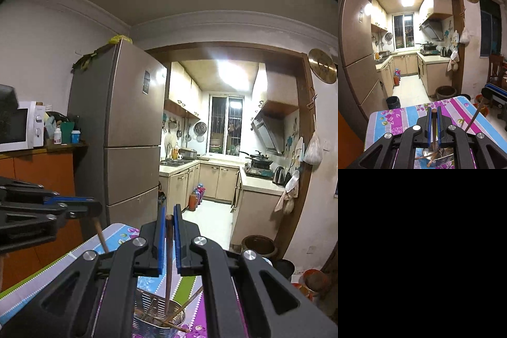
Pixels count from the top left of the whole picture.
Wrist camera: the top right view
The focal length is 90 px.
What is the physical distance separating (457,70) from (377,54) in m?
2.25

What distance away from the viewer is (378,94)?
3.614 ft

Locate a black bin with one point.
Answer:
(393, 102)

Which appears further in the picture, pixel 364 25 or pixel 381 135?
pixel 364 25

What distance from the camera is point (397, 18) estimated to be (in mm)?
2644

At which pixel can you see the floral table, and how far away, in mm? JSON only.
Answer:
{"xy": [406, 117], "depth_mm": 579}

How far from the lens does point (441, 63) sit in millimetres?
1615

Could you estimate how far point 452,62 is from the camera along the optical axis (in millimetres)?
1454

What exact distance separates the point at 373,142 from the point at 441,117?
529 mm

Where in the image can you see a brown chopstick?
(434, 127)

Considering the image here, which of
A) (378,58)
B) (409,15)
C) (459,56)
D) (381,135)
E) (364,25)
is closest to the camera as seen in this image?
(381,135)

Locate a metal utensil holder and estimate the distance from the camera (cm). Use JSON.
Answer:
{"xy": [446, 158], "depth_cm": 24.3}

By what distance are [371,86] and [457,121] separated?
2.978 ft

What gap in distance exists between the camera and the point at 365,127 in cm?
79.8

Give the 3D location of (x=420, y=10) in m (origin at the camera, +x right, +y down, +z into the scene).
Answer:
(-0.130, -2.174, 2.124)

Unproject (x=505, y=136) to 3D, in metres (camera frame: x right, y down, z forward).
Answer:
(1.203, 0.794, 0.809)

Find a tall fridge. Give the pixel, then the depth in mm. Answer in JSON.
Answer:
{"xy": [358, 57], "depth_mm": 674}

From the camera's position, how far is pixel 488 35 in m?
1.29

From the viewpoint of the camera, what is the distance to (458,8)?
103.4 cm

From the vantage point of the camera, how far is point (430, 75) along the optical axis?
1691 millimetres

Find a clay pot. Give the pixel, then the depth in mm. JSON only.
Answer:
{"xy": [446, 91], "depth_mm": 1735}

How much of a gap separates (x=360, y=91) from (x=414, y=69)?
8.097ft

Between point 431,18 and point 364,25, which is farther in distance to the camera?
point 431,18
